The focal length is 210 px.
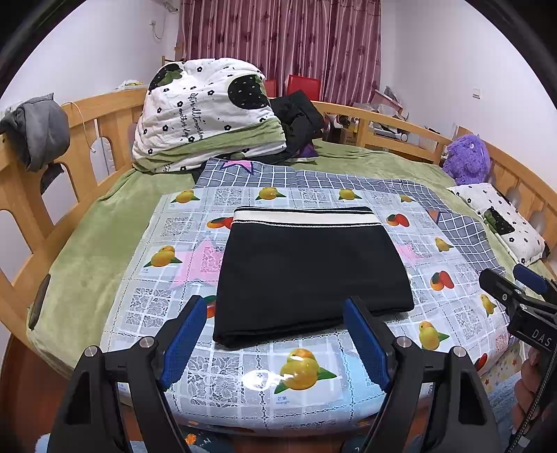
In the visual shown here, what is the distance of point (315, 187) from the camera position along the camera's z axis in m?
0.689

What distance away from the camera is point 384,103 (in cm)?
173.4

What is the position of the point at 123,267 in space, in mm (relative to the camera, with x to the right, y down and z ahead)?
(-321, 54, 370)

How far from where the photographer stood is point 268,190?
61.8cm

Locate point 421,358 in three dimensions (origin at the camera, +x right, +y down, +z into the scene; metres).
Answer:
(0.056, 0.045, 0.059)

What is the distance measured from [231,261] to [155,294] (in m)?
0.154

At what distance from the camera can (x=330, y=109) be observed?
39.46 inches

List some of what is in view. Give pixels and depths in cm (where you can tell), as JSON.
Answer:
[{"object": "grey garment", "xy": [38, 128]}, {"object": "green blanket", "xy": [93, 244], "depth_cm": 40.9}, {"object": "bundled white quilt", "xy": [202, 111], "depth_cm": 65.3}, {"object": "white-striped waistband", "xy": [303, 216], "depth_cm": 44.5}, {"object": "plastic sheet", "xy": [243, 379], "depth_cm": 24.0}, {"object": "wooden bed rail", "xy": [21, 194]}]

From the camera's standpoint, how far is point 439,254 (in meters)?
0.461

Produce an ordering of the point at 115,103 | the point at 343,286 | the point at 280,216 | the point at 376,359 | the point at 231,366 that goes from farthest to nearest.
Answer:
the point at 115,103 > the point at 280,216 > the point at 343,286 > the point at 231,366 > the point at 376,359

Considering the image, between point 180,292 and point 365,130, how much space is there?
1.263 m

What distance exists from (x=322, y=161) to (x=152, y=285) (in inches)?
33.14

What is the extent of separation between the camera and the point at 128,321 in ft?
0.921

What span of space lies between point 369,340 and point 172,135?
883 mm

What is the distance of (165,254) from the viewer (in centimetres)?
41.5

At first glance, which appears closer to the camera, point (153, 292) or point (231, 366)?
point (231, 366)

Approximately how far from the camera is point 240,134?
71.1cm

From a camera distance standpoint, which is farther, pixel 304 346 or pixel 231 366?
pixel 304 346
